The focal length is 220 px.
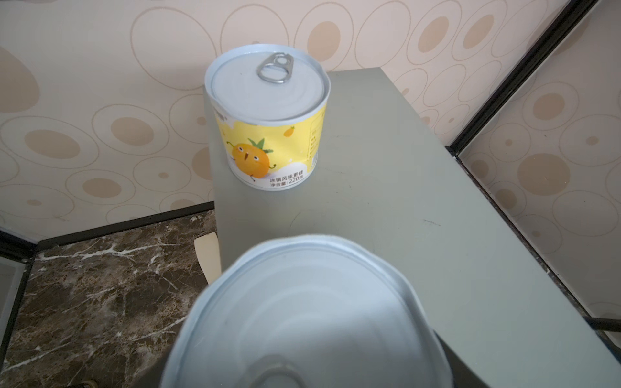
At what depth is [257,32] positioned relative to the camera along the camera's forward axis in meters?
0.32

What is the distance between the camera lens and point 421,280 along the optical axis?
141 millimetres

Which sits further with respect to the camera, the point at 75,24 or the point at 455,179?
the point at 75,24

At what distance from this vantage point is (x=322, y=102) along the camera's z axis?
0.13 meters

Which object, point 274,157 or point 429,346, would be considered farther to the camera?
point 274,157

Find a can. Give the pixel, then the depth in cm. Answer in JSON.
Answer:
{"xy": [309, 319], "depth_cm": 7.7}

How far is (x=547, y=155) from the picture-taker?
0.55 m

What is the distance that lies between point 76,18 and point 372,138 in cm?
35.9

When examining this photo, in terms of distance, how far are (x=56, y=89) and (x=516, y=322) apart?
0.54m

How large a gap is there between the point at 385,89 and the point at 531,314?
219 mm

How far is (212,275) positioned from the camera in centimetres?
45.9

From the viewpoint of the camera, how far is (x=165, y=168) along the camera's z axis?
45.5 centimetres

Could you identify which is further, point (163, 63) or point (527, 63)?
point (527, 63)

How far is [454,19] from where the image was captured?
40.4 centimetres

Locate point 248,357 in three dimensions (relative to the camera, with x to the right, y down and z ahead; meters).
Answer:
(-0.019, 0.050, 0.071)

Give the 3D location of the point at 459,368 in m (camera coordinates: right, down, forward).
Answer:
(0.045, 0.048, 0.064)

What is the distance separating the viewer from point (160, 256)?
473 mm

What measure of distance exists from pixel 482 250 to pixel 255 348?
0.541 feet
